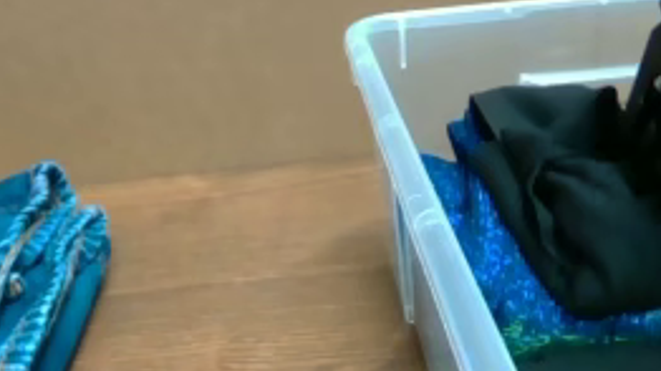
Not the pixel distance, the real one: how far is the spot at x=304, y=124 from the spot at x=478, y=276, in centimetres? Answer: 29.8 cm
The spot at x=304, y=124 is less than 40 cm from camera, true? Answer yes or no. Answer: No
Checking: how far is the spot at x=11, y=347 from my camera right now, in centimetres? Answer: 33.5 cm
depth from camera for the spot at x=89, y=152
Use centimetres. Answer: 62.1 cm
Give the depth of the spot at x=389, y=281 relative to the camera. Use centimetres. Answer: 46.3 cm
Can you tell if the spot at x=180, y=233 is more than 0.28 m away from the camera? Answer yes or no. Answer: Yes
